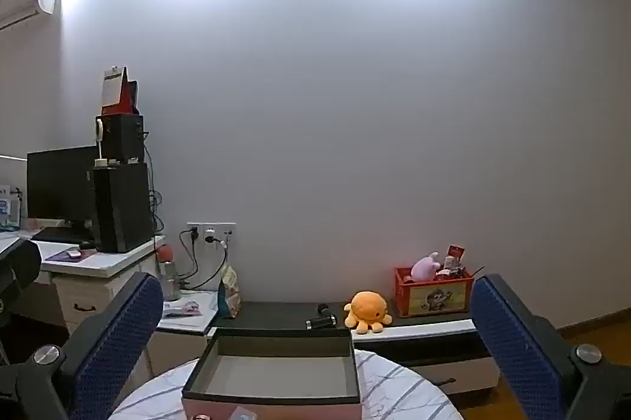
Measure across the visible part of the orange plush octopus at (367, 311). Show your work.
Real span ≈ 17.0 cm
Edge pixels: (345, 314), (388, 310)
Span in the image = √((388 - 345)² + (314 - 310)²) = 43 px
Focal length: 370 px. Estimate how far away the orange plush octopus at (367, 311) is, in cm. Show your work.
Depth = focal length · real span / span in the image = 370 · 17.0 / 43 = 146.3 cm
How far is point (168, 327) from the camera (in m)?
1.307
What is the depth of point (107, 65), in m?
1.649
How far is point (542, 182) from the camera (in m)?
1.578
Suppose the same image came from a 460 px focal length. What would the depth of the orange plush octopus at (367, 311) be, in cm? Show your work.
Depth = focal length · real span / span in the image = 460 · 17.0 / 43 = 181.9 cm
